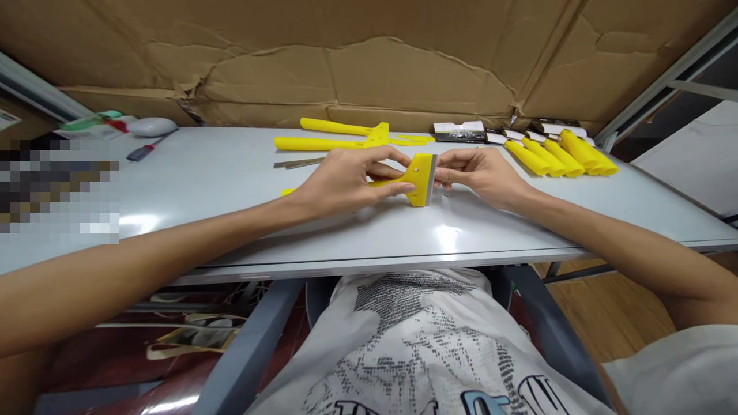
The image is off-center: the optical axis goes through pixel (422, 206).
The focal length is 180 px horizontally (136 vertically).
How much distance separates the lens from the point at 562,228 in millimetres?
214

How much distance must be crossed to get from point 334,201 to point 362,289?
310 millimetres

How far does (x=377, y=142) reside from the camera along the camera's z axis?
0.366m

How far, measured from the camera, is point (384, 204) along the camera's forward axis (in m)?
0.260

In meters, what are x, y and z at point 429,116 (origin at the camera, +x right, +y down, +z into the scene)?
(0.016, -0.267, 0.414)

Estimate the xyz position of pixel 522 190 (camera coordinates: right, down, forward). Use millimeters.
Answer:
(107, -22, 198)

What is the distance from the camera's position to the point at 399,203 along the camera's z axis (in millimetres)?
264

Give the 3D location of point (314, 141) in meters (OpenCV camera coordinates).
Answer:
(-0.196, -0.154, 0.336)

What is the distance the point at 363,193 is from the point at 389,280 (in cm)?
27.6

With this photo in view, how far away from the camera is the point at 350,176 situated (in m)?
0.171

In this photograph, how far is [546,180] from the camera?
33.8cm

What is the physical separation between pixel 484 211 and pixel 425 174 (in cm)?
11.5

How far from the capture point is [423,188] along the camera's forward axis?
0.237m

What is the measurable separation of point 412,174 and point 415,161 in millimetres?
20

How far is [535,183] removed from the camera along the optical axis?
33.0 cm

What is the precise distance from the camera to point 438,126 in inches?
16.12

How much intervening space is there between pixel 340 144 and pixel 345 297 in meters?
0.393
